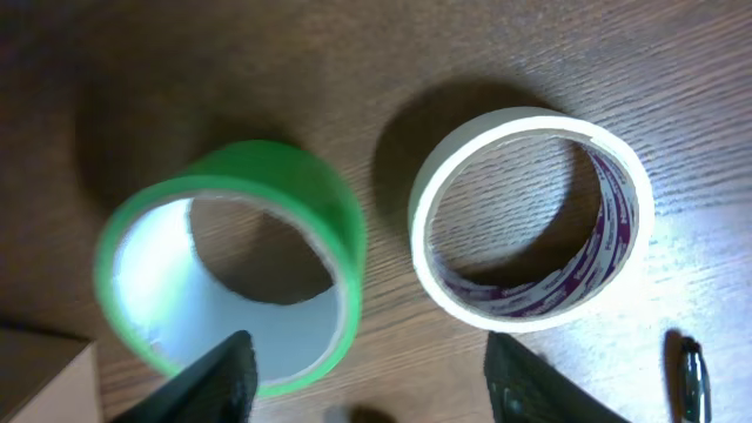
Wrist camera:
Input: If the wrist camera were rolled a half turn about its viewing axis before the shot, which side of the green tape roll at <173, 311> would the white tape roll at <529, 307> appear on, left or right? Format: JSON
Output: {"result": "left"}
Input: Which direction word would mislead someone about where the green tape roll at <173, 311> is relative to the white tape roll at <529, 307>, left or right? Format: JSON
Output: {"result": "right"}
